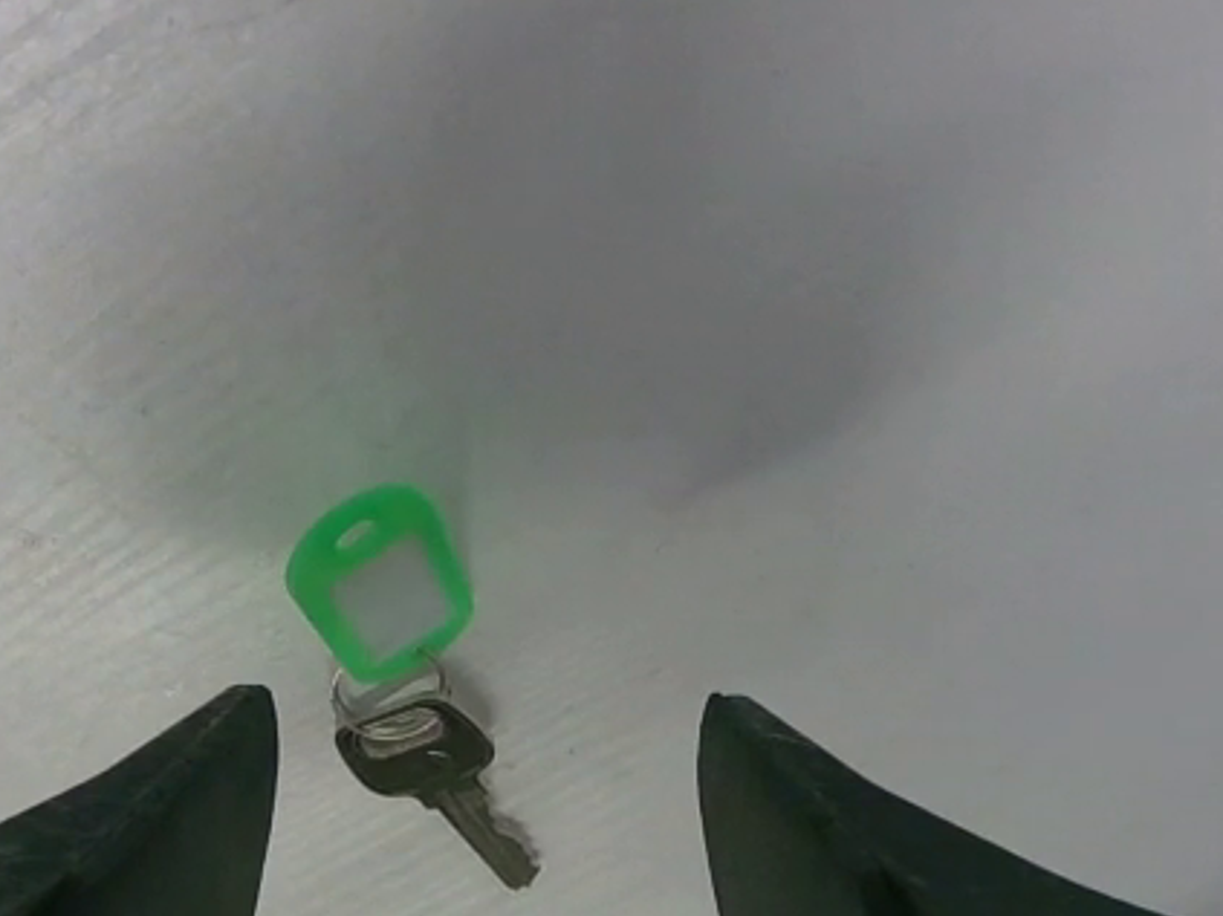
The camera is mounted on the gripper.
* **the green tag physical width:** 24 mm
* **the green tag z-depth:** 171 mm
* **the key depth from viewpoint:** 188 mm
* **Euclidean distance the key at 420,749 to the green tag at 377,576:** 33 mm
